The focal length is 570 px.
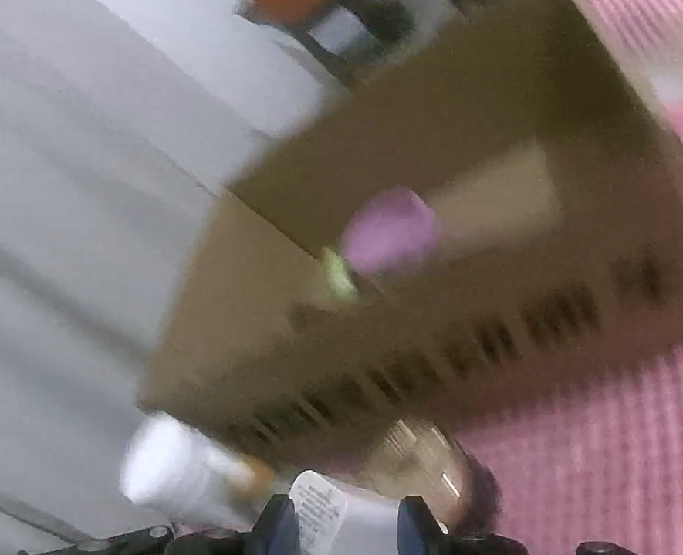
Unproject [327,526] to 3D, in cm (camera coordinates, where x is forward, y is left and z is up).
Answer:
(12.4, 0.3, -5.6)

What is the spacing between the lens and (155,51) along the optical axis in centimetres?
130.7

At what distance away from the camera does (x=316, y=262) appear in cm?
50.0

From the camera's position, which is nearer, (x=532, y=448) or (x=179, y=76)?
(x=532, y=448)

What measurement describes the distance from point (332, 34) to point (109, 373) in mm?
886

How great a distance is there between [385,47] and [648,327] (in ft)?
3.444

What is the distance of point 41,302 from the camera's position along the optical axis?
3.839 feet

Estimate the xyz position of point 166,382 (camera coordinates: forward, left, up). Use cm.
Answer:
(33.7, 10.7, -6.1)

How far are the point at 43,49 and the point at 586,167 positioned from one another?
4.720ft

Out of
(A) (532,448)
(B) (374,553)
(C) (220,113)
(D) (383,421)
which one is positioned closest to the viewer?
(B) (374,553)

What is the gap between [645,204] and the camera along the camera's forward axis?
17.1cm

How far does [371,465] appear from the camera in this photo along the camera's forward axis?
0.852 feet

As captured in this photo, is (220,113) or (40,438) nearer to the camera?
(40,438)

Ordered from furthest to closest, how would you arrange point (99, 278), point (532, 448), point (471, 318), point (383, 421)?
point (99, 278), point (383, 421), point (532, 448), point (471, 318)

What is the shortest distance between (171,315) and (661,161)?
29.9cm

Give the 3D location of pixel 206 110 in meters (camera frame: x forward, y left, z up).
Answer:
(1.425, 0.343, 0.436)

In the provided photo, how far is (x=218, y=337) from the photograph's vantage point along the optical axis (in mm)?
385

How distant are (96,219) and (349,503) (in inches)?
51.97

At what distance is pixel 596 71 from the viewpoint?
1.111 ft

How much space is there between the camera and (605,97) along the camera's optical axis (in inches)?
13.80

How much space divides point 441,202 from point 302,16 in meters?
0.828

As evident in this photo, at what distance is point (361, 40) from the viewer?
3.701ft

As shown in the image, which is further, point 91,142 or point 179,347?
point 91,142
